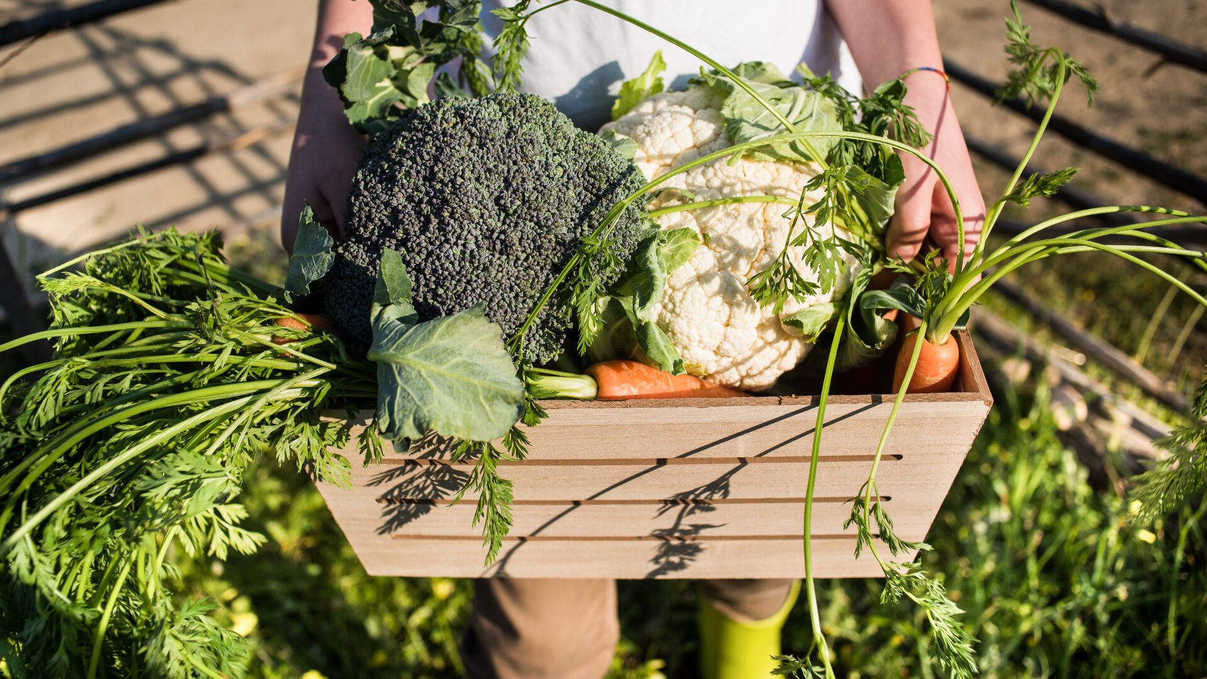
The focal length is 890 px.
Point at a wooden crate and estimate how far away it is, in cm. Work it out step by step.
Pixel: (671, 487)
Edge pixels: (343, 530), (970, 444)
Size in the image = √((970 - 343)² + (530 - 444)²) = 633 px
Real size ≈ 38.5 cm
Depth = focal length × real size / size in the image = 890 × 38.5 / 633 = 54.1 cm
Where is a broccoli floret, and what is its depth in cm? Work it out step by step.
Pixel: (481, 214)
Edge pixels: (336, 248), (642, 178)
Size in the image = √((642 - 336)² + (248 - 178)²) = 314 px
Real size ≈ 18.5 cm
Depth = focal length × real size / size in the image = 890 × 18.5 / 314 = 52.4 cm
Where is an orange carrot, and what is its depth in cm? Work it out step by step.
Pixel: (652, 383)
Edge pixels: (587, 373), (749, 394)
Size in the image = √((749 - 587)² + (394 - 373)²) = 163 px
Real size ≈ 10.1 cm
Depth = focal length × real size / size in the image = 890 × 10.1 / 163 = 55.1 cm
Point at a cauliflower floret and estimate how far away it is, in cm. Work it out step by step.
Pixel: (727, 242)
Edge pixels: (681, 92), (763, 386)
Size in the image = √((763 - 681)² + (386 - 92)²) = 305 px
Real size ≈ 19.5 cm
Depth = focal length × real size / size in the image = 890 × 19.5 / 305 = 56.9 cm
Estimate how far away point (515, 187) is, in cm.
52.3
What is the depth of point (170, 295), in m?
0.591
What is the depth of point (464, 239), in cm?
52.1
